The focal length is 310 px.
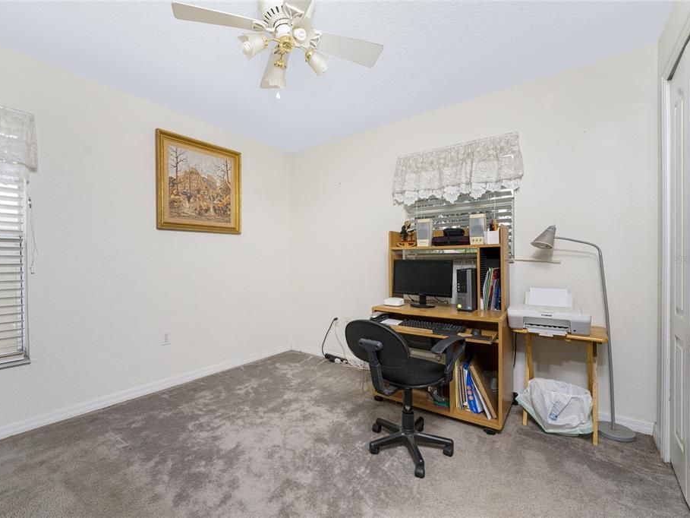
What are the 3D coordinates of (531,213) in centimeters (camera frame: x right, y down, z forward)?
(150, -37, 262)

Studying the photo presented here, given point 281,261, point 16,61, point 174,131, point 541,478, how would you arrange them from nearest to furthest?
point 541,478, point 16,61, point 174,131, point 281,261

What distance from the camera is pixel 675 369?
71.1 inches

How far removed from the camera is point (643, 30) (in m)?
2.08

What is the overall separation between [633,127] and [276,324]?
3.77 m

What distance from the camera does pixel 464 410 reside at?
2.33 m

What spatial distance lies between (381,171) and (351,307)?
1568 mm

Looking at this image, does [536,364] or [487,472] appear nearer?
[487,472]

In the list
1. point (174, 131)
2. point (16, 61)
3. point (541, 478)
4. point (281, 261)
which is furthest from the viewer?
point (281, 261)

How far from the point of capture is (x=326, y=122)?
3.29m

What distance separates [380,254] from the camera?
341cm

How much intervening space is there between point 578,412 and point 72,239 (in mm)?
3804

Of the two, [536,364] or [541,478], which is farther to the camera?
[536,364]

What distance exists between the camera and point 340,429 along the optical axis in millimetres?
2185

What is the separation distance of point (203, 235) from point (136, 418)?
67.9 inches

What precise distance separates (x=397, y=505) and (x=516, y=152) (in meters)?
2.62

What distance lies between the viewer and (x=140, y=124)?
8.85ft

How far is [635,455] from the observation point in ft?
6.44

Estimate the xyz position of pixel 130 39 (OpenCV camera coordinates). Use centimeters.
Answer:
(-141, -144, 196)

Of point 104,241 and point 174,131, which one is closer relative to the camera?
point 104,241

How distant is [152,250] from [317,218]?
6.16 feet

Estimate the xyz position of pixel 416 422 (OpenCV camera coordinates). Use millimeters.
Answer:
(489, 1142, 2215)

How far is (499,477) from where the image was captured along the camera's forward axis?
68.9 inches
